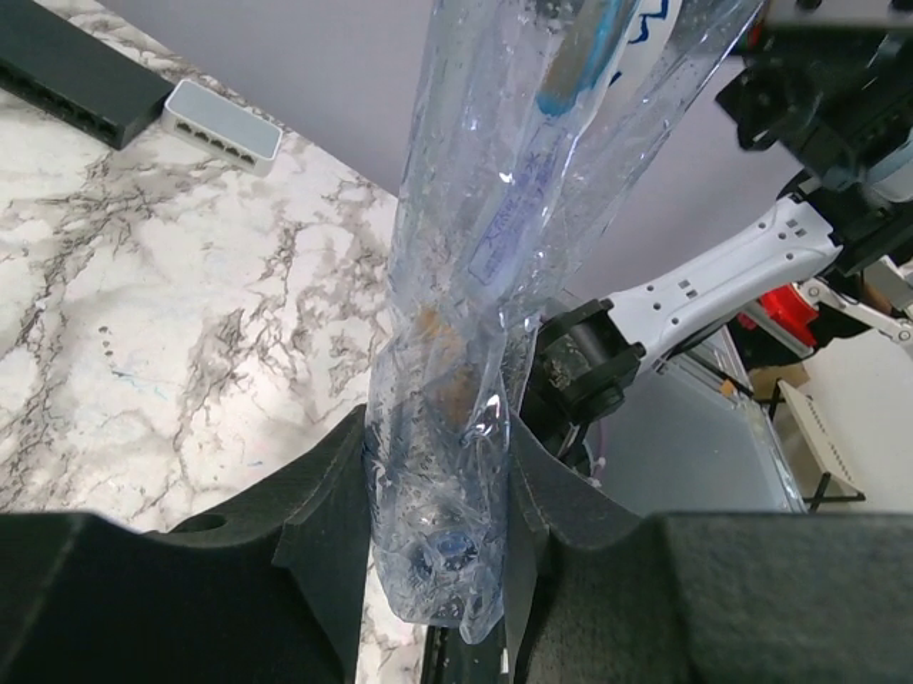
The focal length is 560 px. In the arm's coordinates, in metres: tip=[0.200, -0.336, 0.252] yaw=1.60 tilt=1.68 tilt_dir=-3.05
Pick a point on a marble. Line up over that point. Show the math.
Marble: pixel (194, 327)
Going straight down, the gripper lands at: (435, 419)
Error right in the picture ≈ -0.077 m
Error up in the picture ≈ 0.214 m
Picture right, in the arm's axes = (cos(yaw), sin(yaw)) = (cos(1.60), sin(1.60)) = (-0.029, 1.000)
Picture up, in the arm's axes = (-sin(yaw), cos(yaw)) = (-1.000, -0.029)
Move = error right × picture right + error up × picture up = -0.077 × (-0.029, 1.000) + 0.214 × (-1.000, -0.029) = (-0.212, -0.083) m
Goal = tip + move = (0.200, -0.336) + (-0.212, -0.083) = (-0.012, -0.419) m
Distance to move = √((-0.212)² + (-0.083)²) = 0.228 m
Lined up to begin with (within 0.02 m)? 0.228 ≥ 0.02, so no
